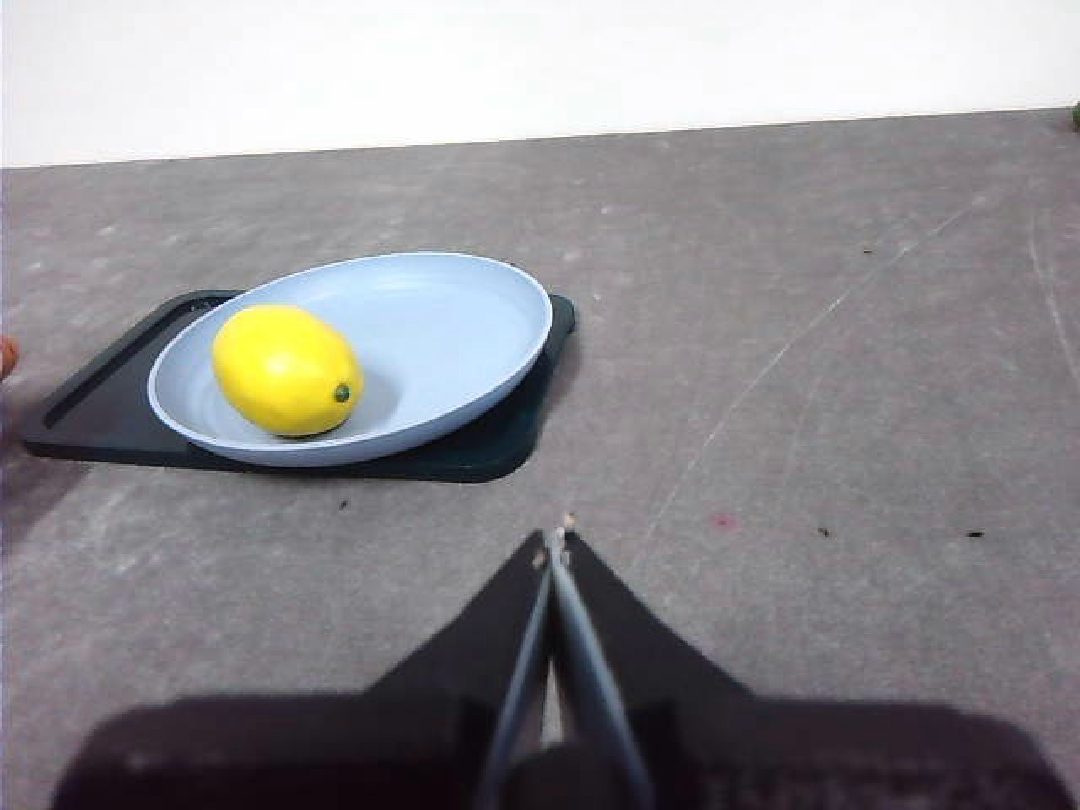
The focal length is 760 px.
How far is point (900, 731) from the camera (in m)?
0.055
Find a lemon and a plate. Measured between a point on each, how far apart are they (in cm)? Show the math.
Lemon: pixel (287, 370), depth ≈ 32.8 cm
Plate: pixel (444, 329), depth ≈ 42.5 cm
Offset in the image plane ≈ 6.0 cm
Depth offset = 42.5 - 32.8 = 9.7 cm
Total distance = √(offset in the image plane² + depth offset²) = √(6.0² + 9.7²) = 11.4 cm
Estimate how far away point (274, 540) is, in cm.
31.5
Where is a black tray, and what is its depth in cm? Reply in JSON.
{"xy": [95, 417], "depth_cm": 39.9}
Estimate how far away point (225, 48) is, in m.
0.747
